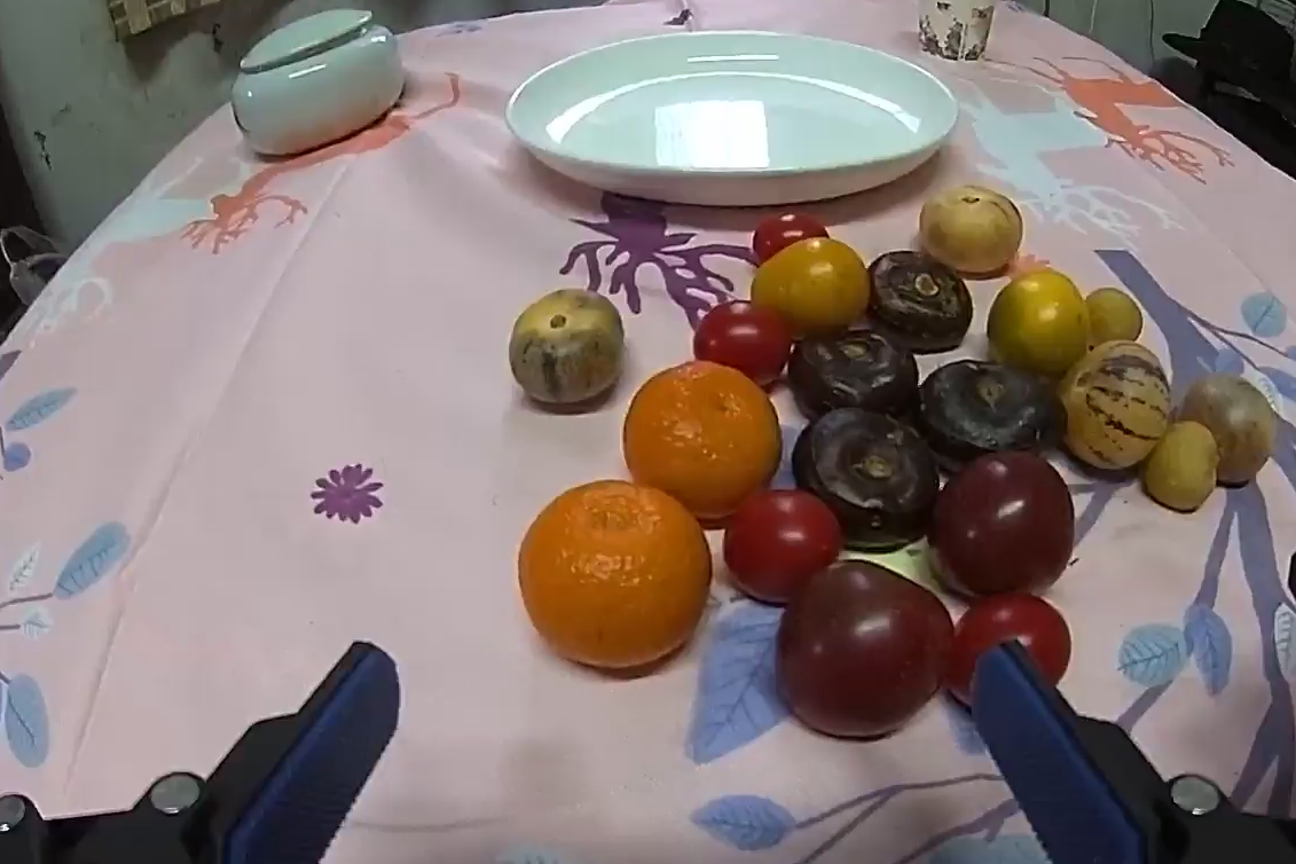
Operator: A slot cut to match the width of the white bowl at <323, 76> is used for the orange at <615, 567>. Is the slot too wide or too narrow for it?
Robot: Too wide.
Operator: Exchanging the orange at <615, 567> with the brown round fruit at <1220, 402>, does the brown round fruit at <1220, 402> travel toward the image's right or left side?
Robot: Left.
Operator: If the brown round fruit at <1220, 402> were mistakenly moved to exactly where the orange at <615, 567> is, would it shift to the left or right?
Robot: Left.
